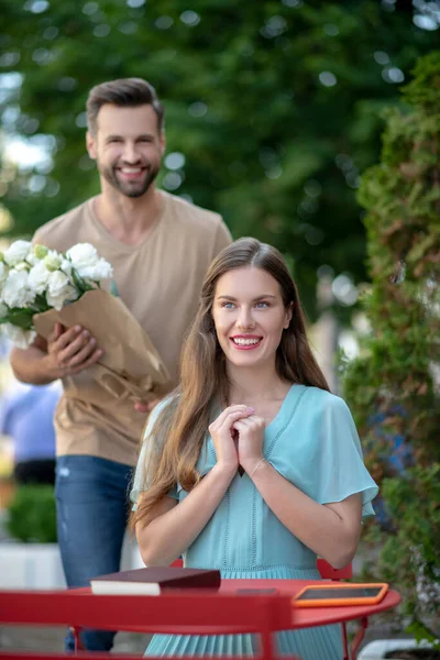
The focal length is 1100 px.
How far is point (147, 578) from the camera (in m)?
2.281
